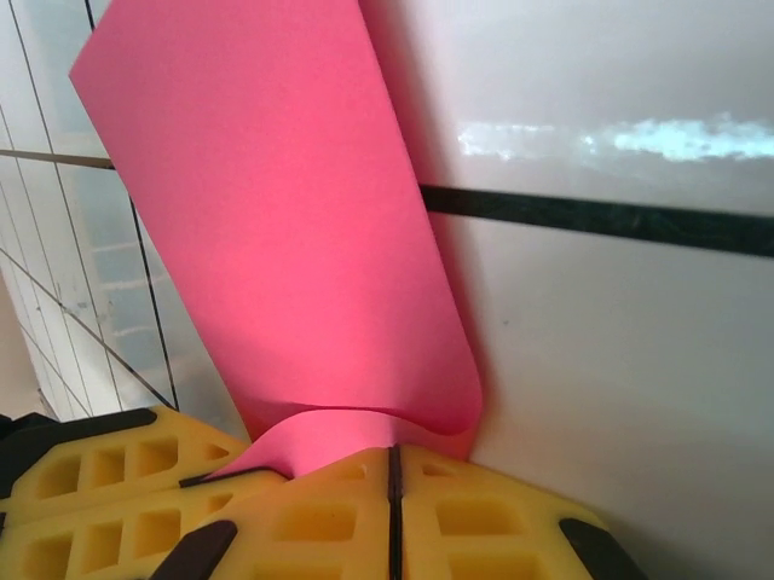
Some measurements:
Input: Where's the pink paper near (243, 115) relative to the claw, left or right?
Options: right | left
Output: left
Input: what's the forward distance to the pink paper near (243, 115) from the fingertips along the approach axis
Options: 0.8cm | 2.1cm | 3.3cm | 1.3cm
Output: 3.3cm
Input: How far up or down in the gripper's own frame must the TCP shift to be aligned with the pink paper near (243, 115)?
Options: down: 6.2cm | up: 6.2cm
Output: up: 6.2cm
